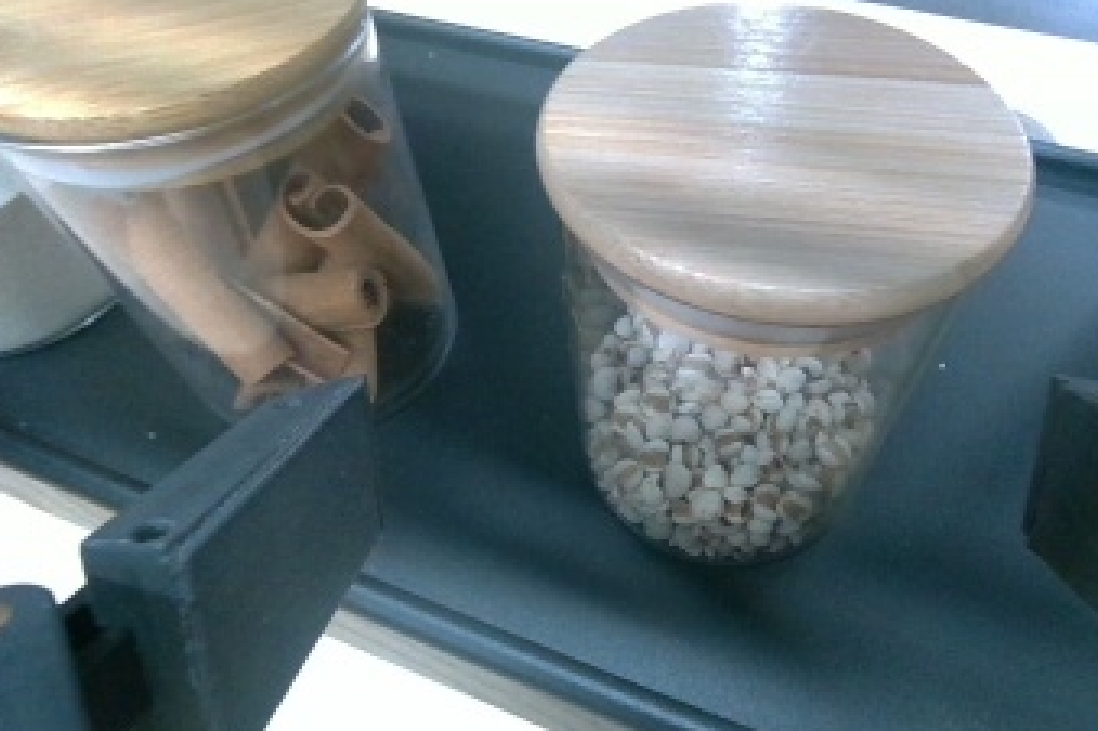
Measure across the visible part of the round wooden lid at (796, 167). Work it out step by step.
Physical span ≈ 6.4 cm
Endpoints: (540, 167), (1031, 167)
Apparent span = 1031 - 540 = 491 px
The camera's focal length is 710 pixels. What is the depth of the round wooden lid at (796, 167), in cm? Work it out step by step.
Distance = focal length · physical span / apparent span = 710 · 6.4 / 491 = 9.3 cm
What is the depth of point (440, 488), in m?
0.158
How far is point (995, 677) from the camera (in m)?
0.134
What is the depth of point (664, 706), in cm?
12.9
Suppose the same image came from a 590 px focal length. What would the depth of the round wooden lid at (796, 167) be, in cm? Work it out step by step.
Distance = focal length · physical span / apparent span = 590 · 6.4 / 491 = 7.7 cm
